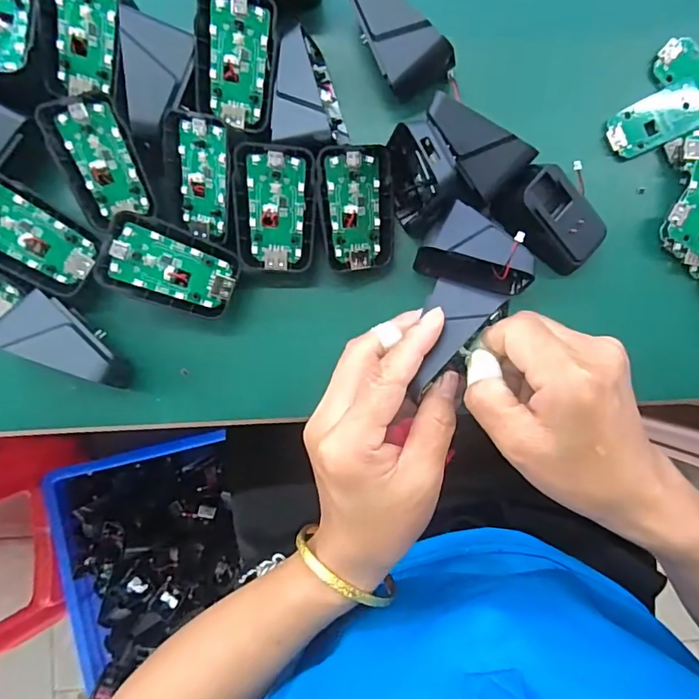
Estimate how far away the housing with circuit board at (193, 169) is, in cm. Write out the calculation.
Edges: (196, 112), (198, 238)
Real span ~ 7.5 cm
Span in the image = sqrt((198 - 196)**2 + (238 - 112)**2) = 126 px
Focal length ~ 510 px
Depth = focal length * real span / span in the image = 510 * 7.5 / 126 = 30.4 cm
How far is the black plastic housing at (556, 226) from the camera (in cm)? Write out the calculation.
Edges: (514, 181), (590, 256)
Real span ~ 6.6 cm
Span in the image = sqrt((590 - 514)**2 + (256 - 181)**2) = 107 px
Depth = focal length * real span / span in the image = 510 * 6.6 / 107 = 31.5 cm
